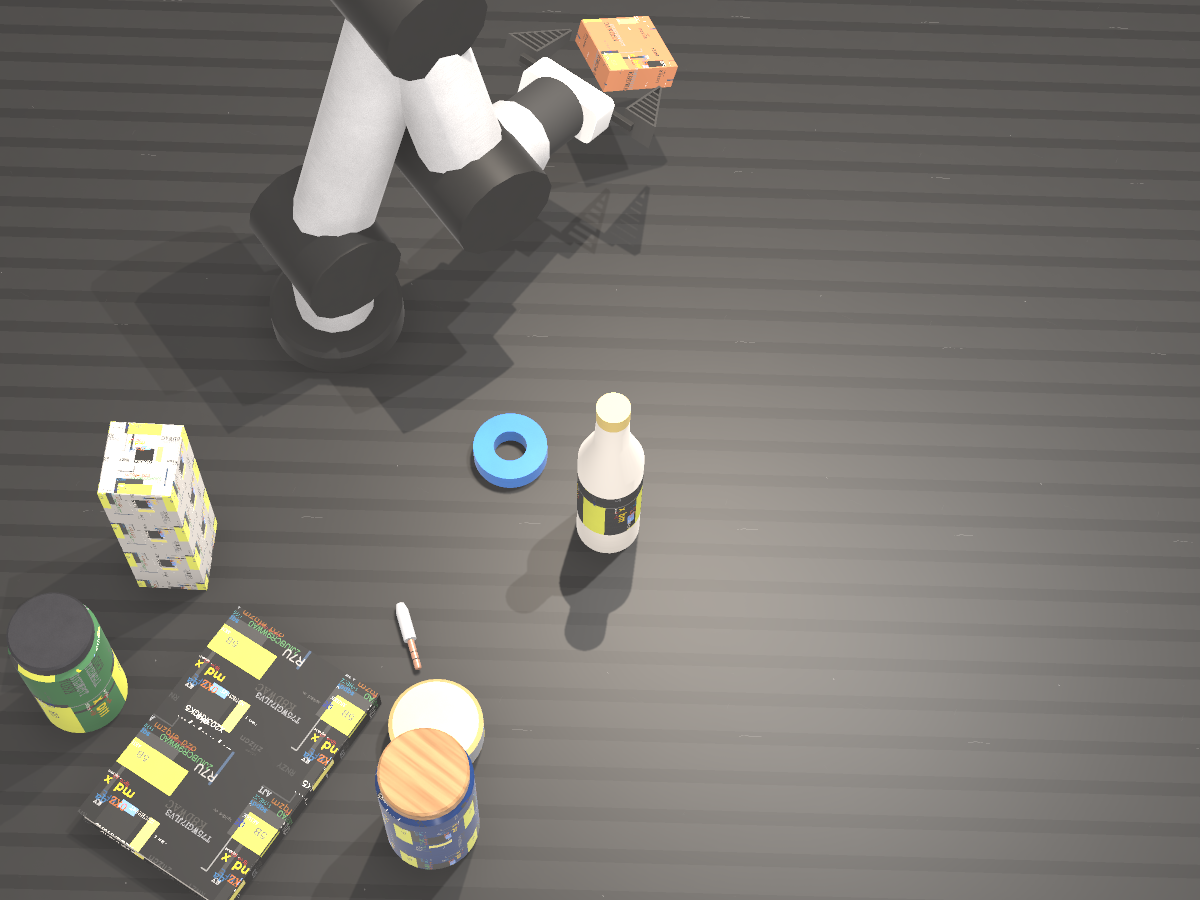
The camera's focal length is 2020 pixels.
> Quick one: depth of the jar at (66, 662)? Answer in metres. Leave out the unit.
1.70
> How far from the camera would you say the box at (158, 505) is? Answer in metres. Leave out the unit.
1.74
> Where along the depth axis is the surface at (55, 307), counting from the camera? Answer in metres. Leave out the unit.
2.04
> What's farther from the viewpoint: the surface at (313, 113) or the plug at (408, 632)?
surface at (313, 113)
> How far back from the lens is the surface at (158, 756)? Answer in metres. Leave out the unit.
1.79
> If I'm looking through this camera, how far away is the surface at (446, 768)? Answer in metres. Leave out the unit.
1.66
